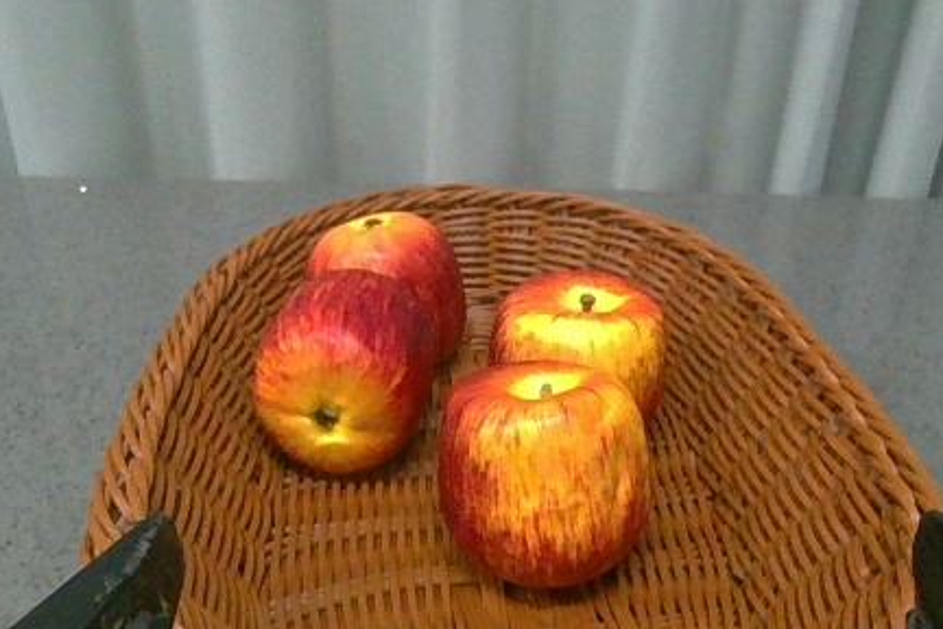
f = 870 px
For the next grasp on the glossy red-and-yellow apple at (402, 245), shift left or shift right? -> Left
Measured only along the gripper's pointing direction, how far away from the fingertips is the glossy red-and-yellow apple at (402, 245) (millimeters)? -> 259 mm
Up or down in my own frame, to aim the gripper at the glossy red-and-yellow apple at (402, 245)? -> Down
